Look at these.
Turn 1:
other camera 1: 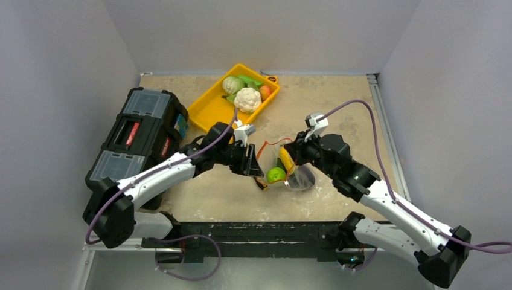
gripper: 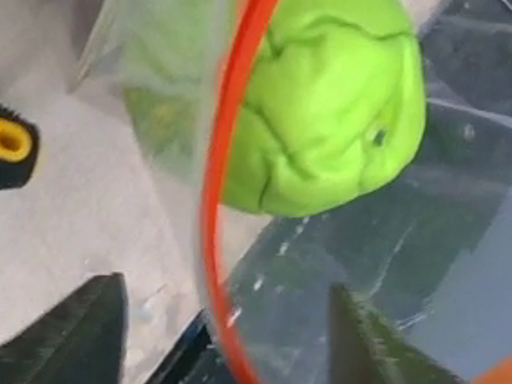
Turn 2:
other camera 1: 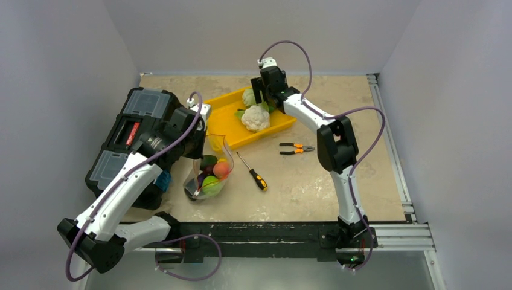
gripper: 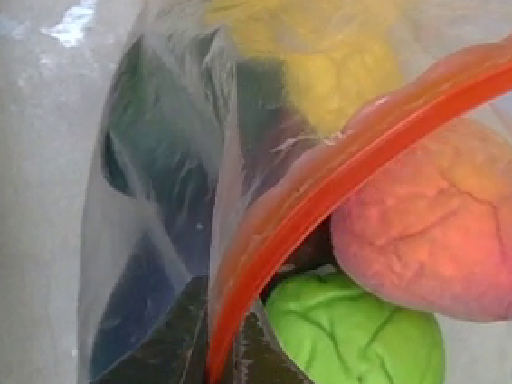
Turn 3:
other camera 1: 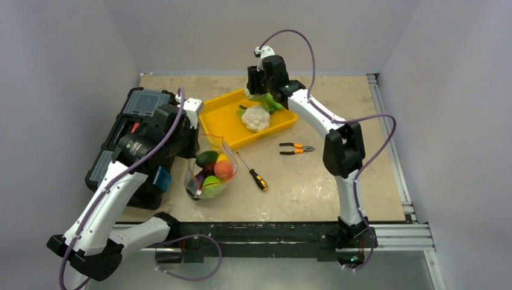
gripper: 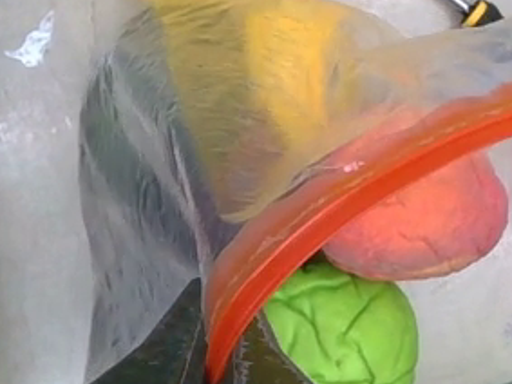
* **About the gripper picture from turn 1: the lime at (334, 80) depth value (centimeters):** 16.1
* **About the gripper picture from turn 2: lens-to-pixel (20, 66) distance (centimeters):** 34.2
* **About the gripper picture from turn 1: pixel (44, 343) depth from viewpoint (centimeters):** 10.7
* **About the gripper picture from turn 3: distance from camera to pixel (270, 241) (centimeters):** 11.9
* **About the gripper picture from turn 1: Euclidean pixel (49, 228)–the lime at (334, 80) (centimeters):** 15.3
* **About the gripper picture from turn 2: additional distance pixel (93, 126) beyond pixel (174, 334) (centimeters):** 23.9
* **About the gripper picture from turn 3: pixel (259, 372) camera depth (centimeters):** 9.6
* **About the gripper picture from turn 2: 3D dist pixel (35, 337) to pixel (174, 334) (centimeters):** 27.8
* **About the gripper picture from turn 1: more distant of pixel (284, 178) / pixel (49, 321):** pixel (284, 178)
